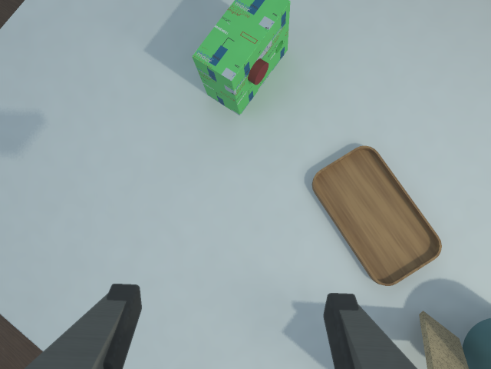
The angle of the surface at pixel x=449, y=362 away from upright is 26 deg.
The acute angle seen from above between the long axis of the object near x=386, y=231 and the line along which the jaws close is 56 deg.
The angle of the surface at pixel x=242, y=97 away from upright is 0 deg.
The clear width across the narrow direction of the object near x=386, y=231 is 85 millimeters.
